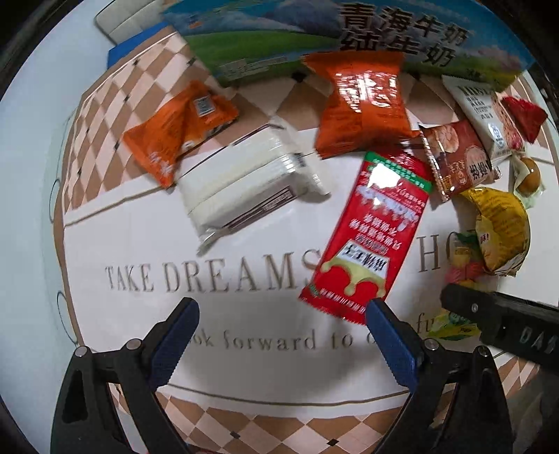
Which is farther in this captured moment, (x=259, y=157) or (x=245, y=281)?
(x=245, y=281)

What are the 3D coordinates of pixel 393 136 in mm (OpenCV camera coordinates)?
(78, -71, 122)

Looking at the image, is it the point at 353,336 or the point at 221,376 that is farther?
the point at 221,376

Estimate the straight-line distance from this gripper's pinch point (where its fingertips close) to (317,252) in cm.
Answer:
4.4

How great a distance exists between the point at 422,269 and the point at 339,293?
7.0cm

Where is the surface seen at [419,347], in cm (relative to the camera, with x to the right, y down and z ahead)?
(5.3, 4.2, 6.2)

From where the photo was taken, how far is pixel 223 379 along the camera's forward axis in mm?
173

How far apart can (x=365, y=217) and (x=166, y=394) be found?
1.007ft

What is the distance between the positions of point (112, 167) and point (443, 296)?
36.7cm

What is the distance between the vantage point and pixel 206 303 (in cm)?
17.4

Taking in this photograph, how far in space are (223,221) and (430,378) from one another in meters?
0.150

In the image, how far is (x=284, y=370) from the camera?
0.161 metres

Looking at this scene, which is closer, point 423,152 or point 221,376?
point 423,152

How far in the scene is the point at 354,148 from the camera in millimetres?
143

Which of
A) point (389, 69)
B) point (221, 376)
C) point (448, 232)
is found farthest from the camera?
point (221, 376)

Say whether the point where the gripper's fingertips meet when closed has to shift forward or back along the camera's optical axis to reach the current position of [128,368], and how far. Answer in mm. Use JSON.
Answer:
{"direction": "back", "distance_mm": 82}

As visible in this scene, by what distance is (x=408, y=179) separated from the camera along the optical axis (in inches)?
5.49

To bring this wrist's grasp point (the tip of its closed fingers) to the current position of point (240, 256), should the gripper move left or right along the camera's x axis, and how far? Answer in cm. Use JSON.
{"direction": "left", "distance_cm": 3.1}

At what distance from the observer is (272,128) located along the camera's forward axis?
0.139m

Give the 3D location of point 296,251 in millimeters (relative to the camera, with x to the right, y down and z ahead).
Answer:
(11, 11, 158)

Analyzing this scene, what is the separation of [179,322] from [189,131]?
156 millimetres

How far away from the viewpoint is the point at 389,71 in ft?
0.350

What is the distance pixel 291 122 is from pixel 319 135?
3.1cm

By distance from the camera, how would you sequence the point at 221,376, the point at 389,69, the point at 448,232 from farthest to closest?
the point at 221,376, the point at 448,232, the point at 389,69

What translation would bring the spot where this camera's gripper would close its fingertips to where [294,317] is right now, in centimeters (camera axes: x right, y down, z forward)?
(1.1, 2.7, 2.9)

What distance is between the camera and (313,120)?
0.505 feet

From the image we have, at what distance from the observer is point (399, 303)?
0.143 meters
